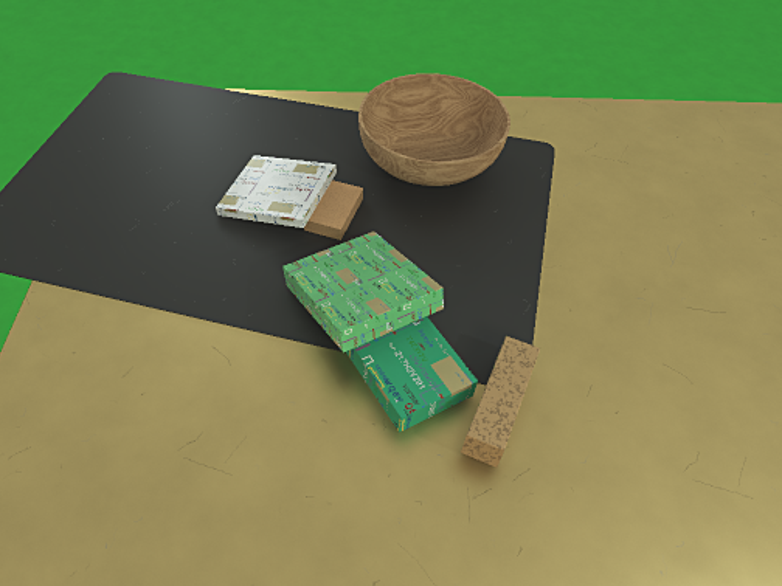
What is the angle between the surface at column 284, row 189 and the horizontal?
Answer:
About 9°.
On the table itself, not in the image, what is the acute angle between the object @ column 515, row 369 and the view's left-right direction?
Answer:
About 67°.
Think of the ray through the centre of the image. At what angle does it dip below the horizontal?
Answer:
About 50°.
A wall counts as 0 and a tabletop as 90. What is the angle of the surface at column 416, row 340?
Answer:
About 90°.
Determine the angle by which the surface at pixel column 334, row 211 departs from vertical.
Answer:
About 90°.
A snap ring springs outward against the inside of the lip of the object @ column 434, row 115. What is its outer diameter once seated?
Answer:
About 0.15 meters.
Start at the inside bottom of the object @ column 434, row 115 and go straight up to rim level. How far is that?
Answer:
About 0.05 meters.
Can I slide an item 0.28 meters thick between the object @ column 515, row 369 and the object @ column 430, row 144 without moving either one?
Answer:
No.
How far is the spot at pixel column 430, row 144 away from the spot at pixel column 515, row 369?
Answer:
About 0.33 meters.
